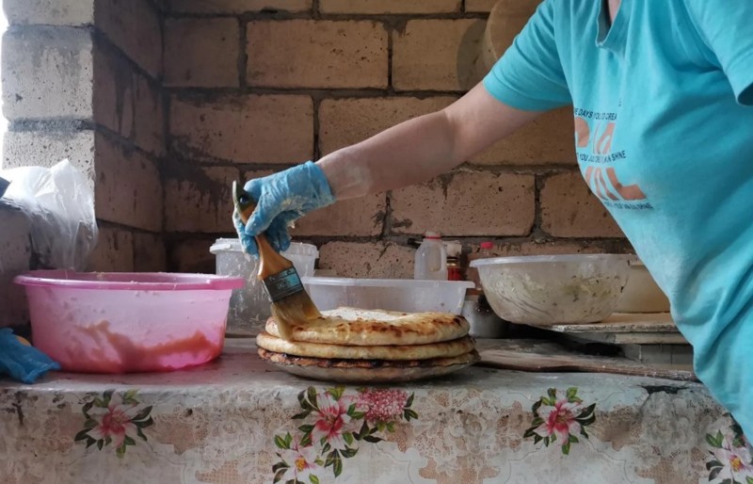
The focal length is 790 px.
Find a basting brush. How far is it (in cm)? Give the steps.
Location: (278, 276)
Edges: (232, 182), (298, 323)
Apparent size = sqrt((298 - 232)^2 + (323 - 182)^2) = 156 px
Physical size ≈ 20.6 cm
Depth = focal length * physical size / apparent size = 790 * 20.6 / 156 = 104.3 cm
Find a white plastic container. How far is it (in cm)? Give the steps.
Location: (388, 294)
Edges: (307, 290), (463, 296)
Apparent size = sqrt((463 - 307)^2 + (296 - 290)^2) = 156 px
Physical size ≈ 25.9 cm
Depth = focal length * physical size / apparent size = 790 * 25.9 / 156 = 131.2 cm
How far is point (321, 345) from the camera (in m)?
0.972
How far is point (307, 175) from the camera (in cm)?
112.4
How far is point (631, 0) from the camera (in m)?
0.891
